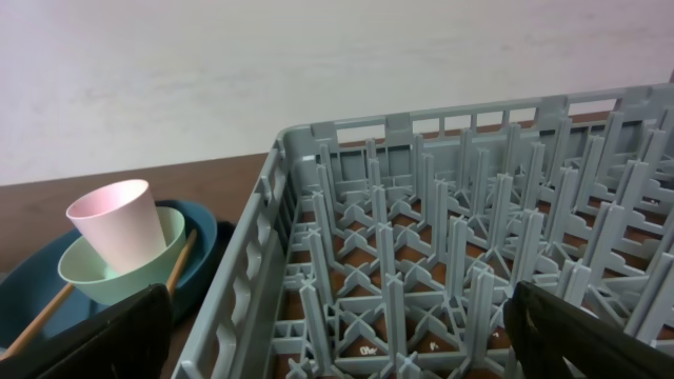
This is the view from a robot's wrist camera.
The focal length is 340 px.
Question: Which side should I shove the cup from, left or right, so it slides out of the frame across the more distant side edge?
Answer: Left

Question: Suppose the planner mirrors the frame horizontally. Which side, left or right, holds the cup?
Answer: Right

